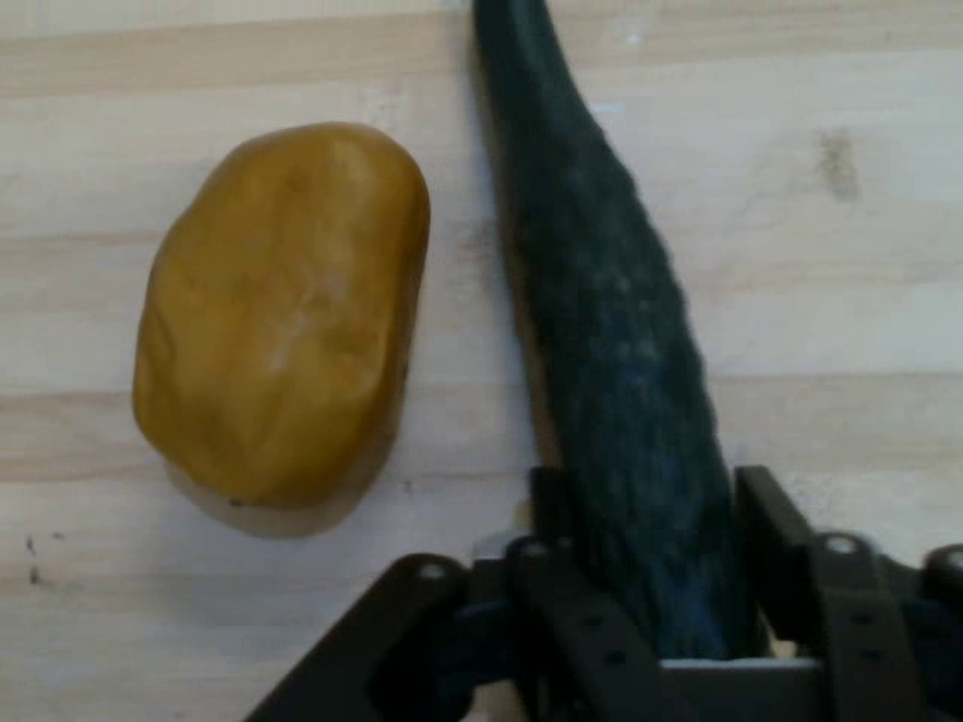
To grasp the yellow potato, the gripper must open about 6 centimetres.
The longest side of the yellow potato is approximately 8 centimetres.
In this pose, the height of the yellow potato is 5 centimetres.
